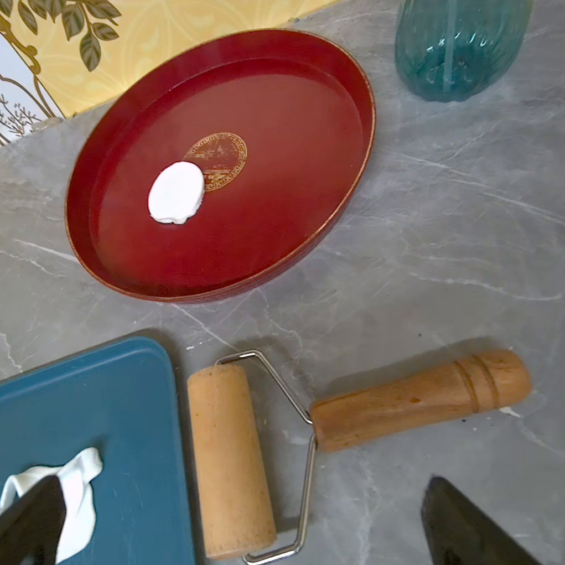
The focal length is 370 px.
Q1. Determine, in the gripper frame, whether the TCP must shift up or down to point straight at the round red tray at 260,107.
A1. up

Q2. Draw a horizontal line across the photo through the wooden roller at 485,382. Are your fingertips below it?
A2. yes

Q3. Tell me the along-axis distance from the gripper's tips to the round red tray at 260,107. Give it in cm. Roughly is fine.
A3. 35 centimeters

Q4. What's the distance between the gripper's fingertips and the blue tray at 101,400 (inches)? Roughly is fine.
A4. 9 inches

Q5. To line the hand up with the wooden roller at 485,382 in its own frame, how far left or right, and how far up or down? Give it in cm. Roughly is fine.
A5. 13 centimeters right / 4 centimeters down

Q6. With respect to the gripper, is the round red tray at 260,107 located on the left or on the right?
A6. right

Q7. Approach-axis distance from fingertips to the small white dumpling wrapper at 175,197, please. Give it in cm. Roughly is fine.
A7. 29 centimeters

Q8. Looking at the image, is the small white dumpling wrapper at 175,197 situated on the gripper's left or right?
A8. left

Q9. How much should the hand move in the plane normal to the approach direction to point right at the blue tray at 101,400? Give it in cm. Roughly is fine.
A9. 11 centimeters left / 12 centimeters down

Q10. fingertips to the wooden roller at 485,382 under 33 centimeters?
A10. yes

